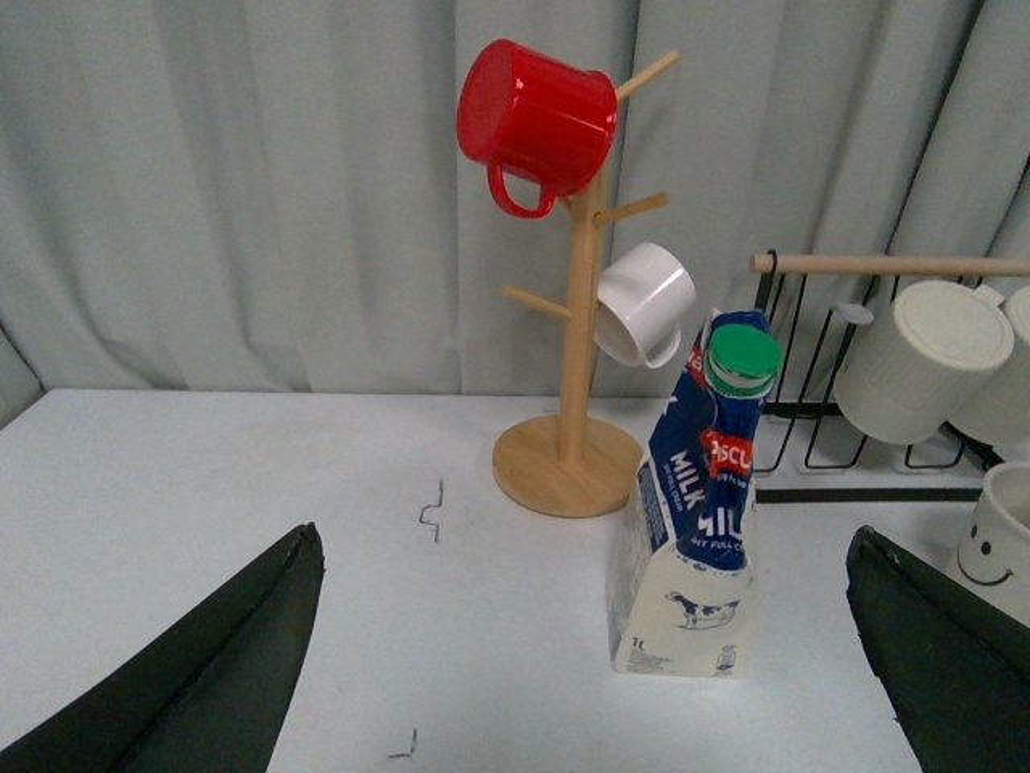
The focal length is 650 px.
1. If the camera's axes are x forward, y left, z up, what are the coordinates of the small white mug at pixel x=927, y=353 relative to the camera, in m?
(0.400, -0.259, 0.027)
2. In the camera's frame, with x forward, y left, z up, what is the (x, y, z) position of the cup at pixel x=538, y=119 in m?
(0.338, -0.012, 0.146)
